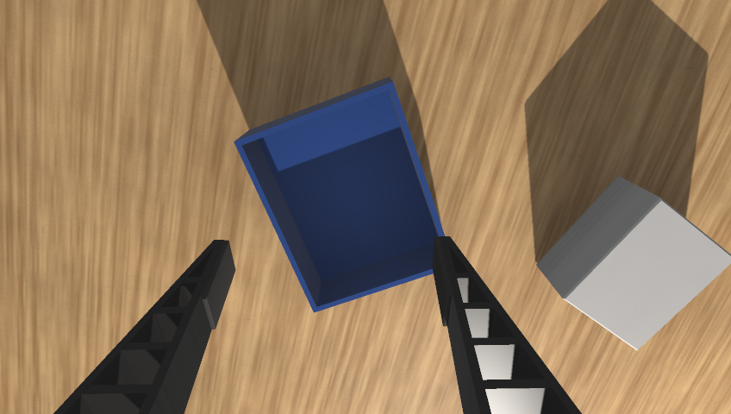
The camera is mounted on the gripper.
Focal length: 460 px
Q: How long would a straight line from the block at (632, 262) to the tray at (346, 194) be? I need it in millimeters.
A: Measured in 3D, the distance from the block at (632, 262) to the tray at (346, 194) is 155 mm.
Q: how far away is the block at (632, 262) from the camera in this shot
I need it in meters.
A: The range from the camera to the block at (632, 262) is 0.239 m.
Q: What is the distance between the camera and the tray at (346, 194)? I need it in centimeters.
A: The camera is separated from the tray at (346, 194) by 26.6 cm.
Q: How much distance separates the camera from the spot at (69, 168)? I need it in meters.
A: The range from the camera to the spot at (69, 168) is 0.262 m.
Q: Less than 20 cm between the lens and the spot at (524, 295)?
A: No
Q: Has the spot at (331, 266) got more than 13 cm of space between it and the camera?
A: Yes
